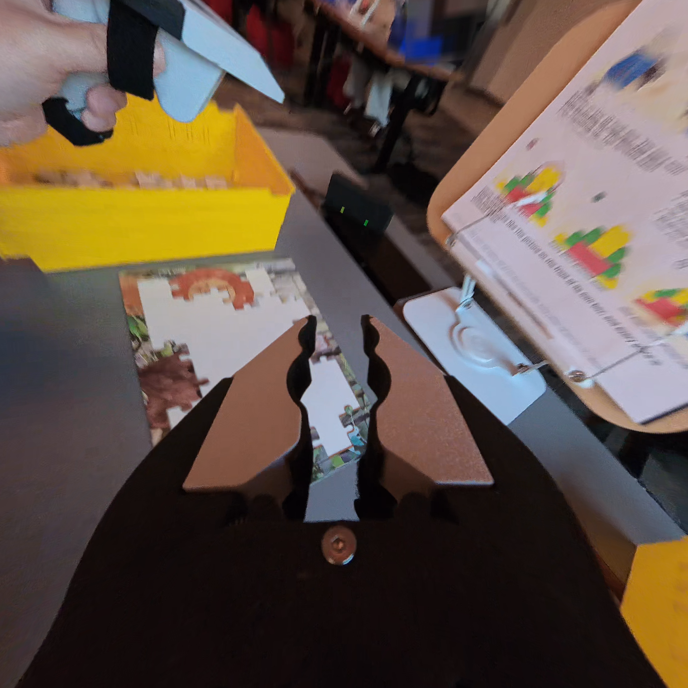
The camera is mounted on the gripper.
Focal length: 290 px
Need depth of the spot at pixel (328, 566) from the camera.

about 48 millimetres

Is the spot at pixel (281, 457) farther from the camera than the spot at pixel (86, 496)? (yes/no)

no

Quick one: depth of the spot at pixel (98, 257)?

about 320 millimetres

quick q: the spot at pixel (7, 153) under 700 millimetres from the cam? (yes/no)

yes

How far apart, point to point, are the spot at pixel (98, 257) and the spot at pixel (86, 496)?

about 247 millimetres

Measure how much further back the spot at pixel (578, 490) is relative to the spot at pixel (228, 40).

about 201 millimetres

